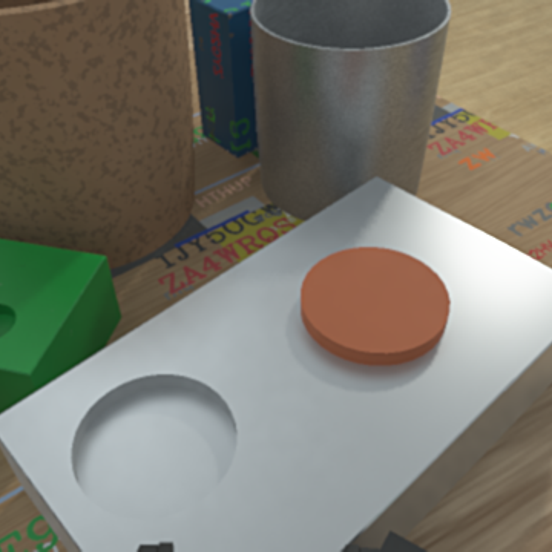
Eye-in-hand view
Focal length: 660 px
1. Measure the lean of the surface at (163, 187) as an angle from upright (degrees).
4
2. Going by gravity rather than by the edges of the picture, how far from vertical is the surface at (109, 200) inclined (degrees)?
3
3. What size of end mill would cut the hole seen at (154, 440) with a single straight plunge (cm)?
4.7
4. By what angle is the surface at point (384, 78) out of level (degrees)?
90
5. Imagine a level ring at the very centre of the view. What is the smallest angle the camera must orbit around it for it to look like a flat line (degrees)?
44
